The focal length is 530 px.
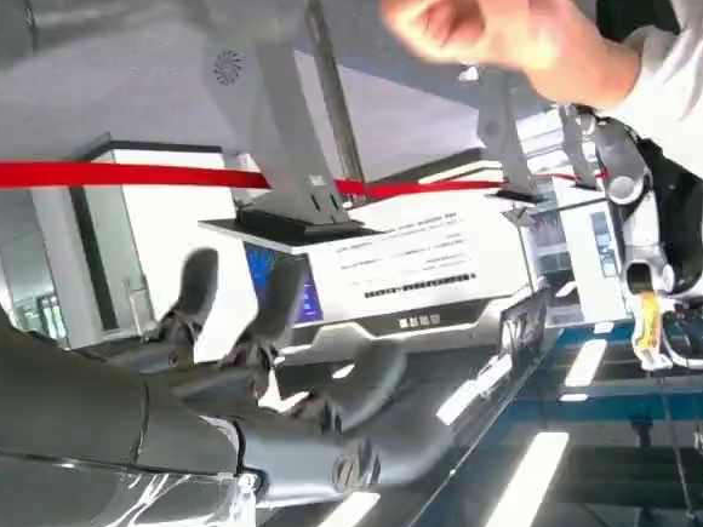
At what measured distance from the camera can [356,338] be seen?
333.16 inches

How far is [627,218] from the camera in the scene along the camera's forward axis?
167.4 centimetres

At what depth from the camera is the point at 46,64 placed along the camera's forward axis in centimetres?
216.7

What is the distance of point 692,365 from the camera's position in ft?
6.206

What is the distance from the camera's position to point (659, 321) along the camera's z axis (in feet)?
6.026

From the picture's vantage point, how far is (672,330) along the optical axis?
6.323ft

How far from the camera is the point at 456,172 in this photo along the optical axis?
7204 mm

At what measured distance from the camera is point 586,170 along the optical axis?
585.7cm
